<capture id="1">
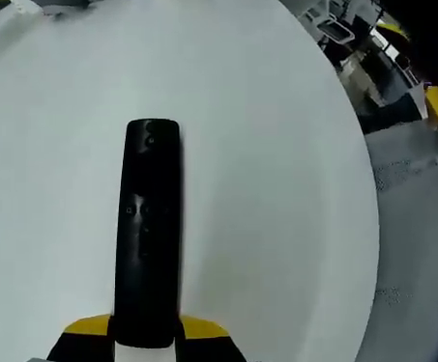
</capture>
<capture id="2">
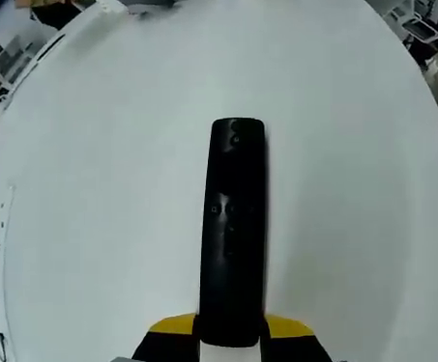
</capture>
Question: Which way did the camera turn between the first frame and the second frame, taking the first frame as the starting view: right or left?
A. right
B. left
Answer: B

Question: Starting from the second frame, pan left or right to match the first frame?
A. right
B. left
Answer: A

